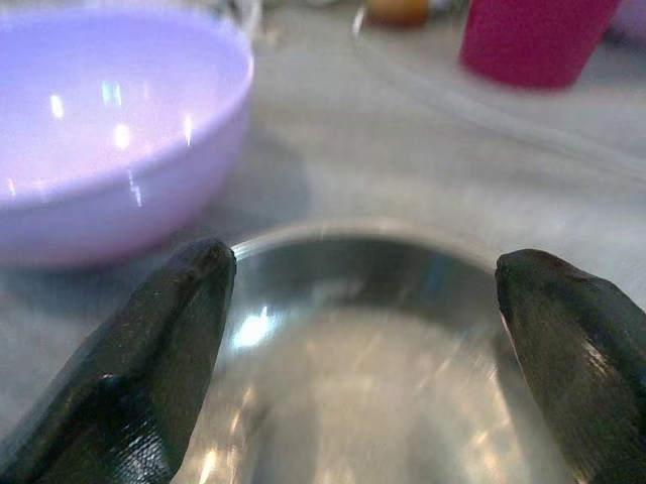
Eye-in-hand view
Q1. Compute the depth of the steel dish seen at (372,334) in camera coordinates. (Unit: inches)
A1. 5 inches

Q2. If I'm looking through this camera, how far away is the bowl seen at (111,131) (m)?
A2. 0.21 meters

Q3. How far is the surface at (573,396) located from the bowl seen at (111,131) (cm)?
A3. 22 centimeters

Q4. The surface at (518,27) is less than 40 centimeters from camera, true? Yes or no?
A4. Yes

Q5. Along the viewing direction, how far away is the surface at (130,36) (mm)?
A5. 199 millimeters

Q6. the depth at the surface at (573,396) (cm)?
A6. 7 centimeters

